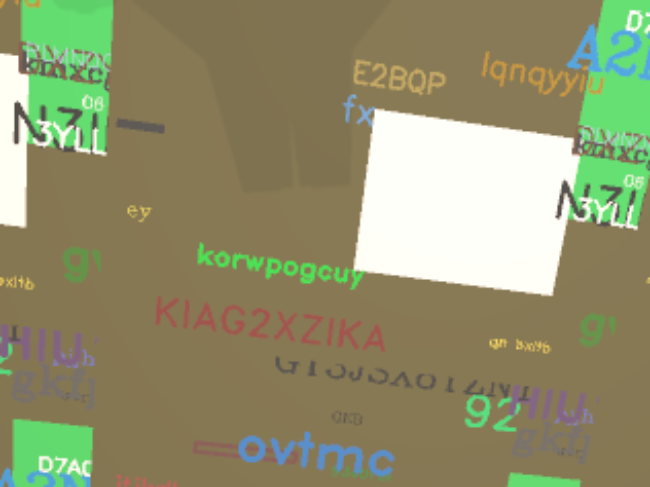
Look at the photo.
Prompt: Please tell me the depth of the book seen at (295, 270) as seen from the camera. In cm, please. Answer in a sentence.
Response: Along the camera's viewing axis, the book seen at (295, 270) is 12.5cm out.

Prompt: Camera distance of pixel (149, 259), in cm? Answer in a sentence.
Response: Seen from the camera, pixel (149, 259) lies at a depth of 12.6cm.

Prompt: How far away does pixel (247, 107) sit from the point where this was shot, in cm? Answer in a sentence.
Response: The camera is separated from pixel (247, 107) by 12.1cm.

Prompt: How far from the camera would you say pixel (593, 58) is, in cm? Answer in a sentence.
Response: Seen from the camera, pixel (593, 58) lies at a depth of 11.8cm.

